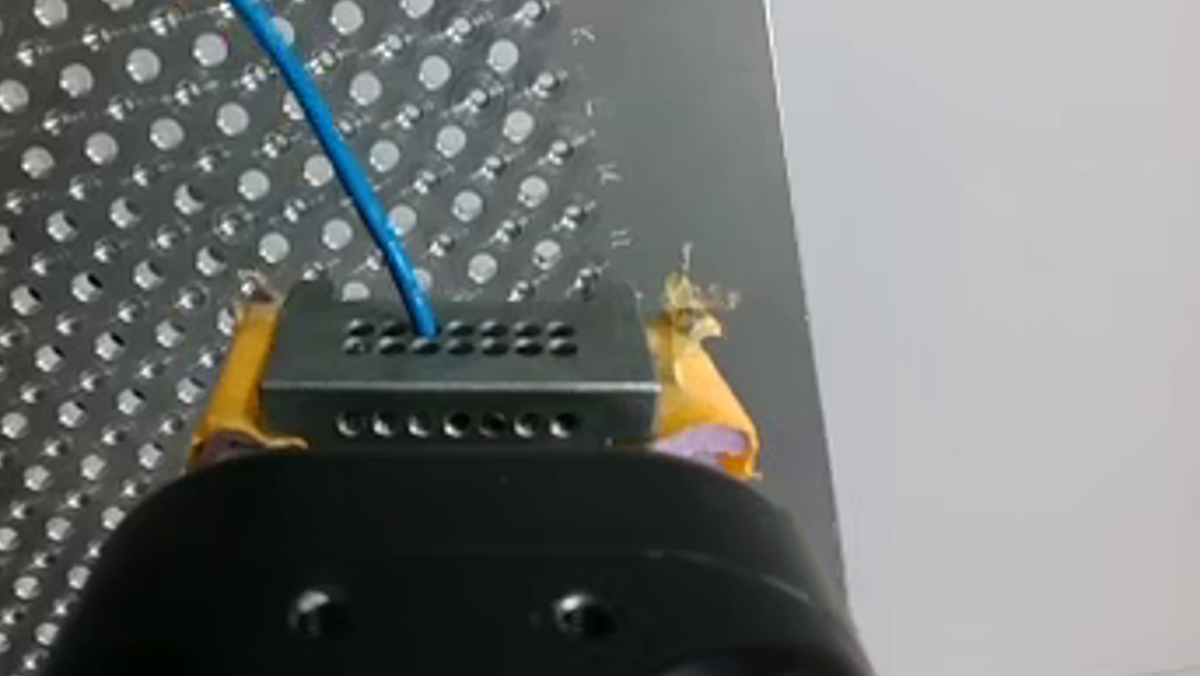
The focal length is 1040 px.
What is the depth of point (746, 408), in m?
0.329
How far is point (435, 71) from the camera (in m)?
0.297
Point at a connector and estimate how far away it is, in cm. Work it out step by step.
Position in the image: (453, 394)
Edges: (271, 363), (656, 368)
Apparent size = √((656 - 271)² + (368 - 363)²) = 385 px
Real size ≈ 4.3 cm
Depth = focal length · real size / apparent size = 1040 · 4.3 / 385 = 11.6 cm
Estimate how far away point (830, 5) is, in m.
0.304
